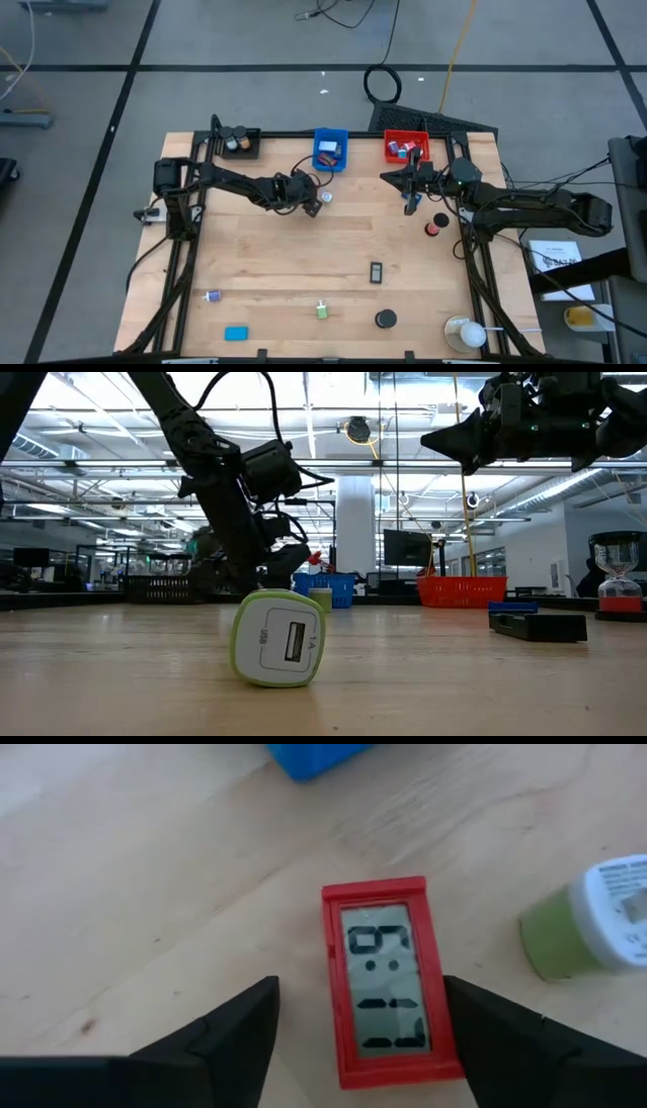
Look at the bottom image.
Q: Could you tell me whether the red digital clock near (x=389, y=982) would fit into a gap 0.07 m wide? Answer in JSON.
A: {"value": true}
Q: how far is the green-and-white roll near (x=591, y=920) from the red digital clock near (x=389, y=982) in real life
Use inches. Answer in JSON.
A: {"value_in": 2.2}
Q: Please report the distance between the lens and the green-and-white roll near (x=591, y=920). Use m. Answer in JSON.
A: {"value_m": 0.084}
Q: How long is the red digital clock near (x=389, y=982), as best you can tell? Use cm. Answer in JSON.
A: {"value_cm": 5.5}
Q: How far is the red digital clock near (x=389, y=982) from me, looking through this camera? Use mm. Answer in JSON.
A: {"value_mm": 91}
